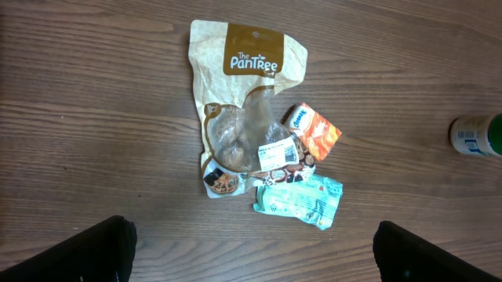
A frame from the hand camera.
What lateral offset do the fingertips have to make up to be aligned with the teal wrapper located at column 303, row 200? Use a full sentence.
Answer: Seen from the wrist camera, the teal wrapper located at column 303, row 200 is offset from the fingertips by 0.071 m to the right.
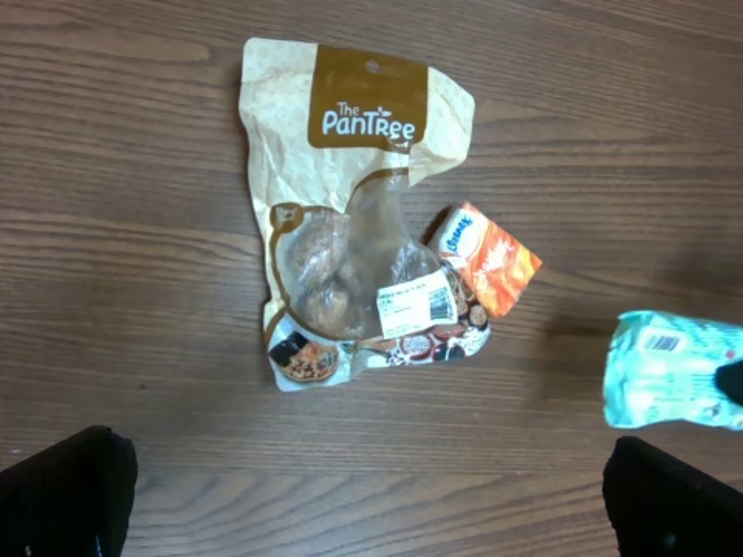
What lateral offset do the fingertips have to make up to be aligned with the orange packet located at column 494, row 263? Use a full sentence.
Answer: Seen from the wrist camera, the orange packet located at column 494, row 263 is offset from the fingertips by 0.091 m to the right.
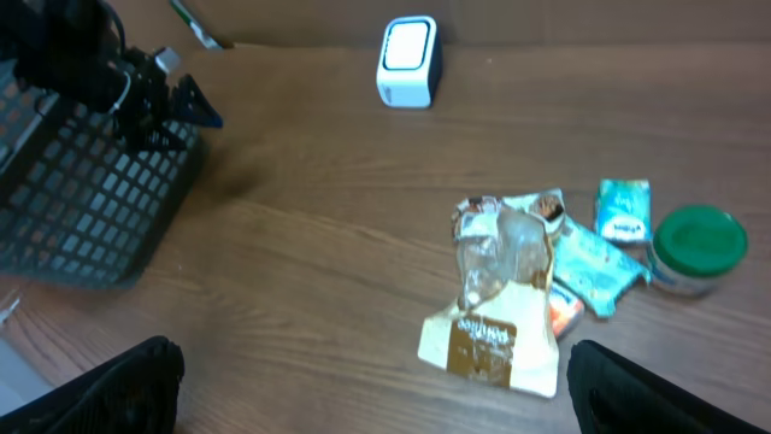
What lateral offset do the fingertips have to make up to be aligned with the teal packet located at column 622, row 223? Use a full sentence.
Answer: Seen from the wrist camera, the teal packet located at column 622, row 223 is offset from the fingertips by 0.269 m to the right.
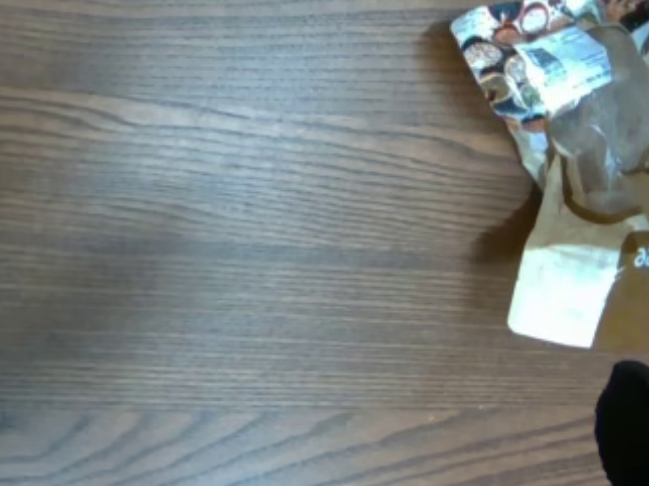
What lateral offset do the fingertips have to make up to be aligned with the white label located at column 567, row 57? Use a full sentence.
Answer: Seen from the wrist camera, the white label located at column 567, row 57 is offset from the fingertips by 0.166 m to the right.
